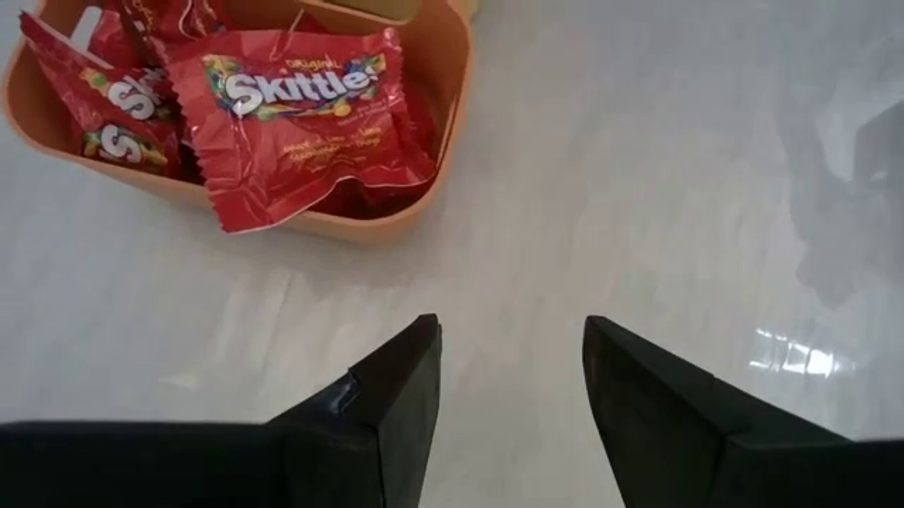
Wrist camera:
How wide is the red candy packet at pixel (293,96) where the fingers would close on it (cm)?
7.2 cm.
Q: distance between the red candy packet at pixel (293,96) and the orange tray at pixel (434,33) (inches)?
2.8 in.
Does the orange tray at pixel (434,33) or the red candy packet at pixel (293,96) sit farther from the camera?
The orange tray.
